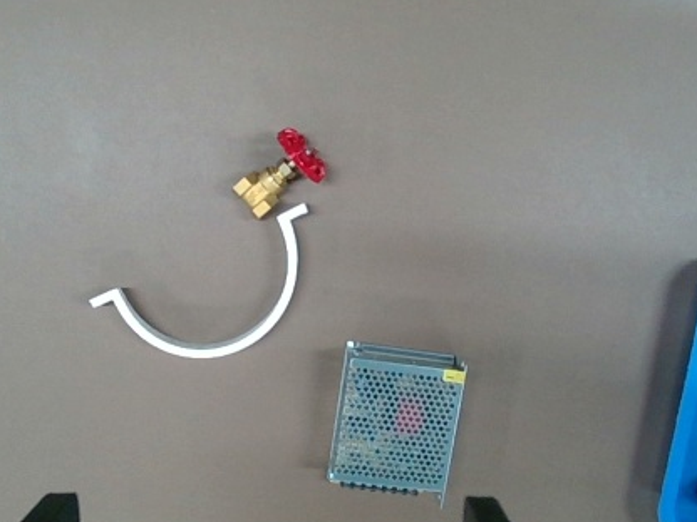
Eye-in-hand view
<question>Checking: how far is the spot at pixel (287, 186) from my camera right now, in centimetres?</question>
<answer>Looks like 55.9 centimetres.</answer>
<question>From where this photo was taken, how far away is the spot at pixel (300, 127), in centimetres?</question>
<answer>55.7 centimetres, roughly.</answer>
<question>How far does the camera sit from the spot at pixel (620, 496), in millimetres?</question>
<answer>Looks like 617 millimetres.</answer>
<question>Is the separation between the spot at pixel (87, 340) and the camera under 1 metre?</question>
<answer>yes</answer>
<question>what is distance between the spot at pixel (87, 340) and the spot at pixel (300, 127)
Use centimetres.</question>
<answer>Roughly 26.2 centimetres.</answer>
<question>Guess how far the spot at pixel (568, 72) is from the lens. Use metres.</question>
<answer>I'd estimate 0.574 metres.</answer>
